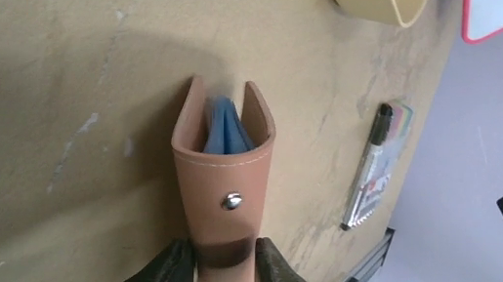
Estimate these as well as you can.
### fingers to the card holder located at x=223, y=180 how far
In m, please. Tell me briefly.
0.032 meters in a straight line.

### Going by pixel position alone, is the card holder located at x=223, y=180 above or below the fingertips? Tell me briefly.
The card holder located at x=223, y=180 appears above the fingertips in the photo.

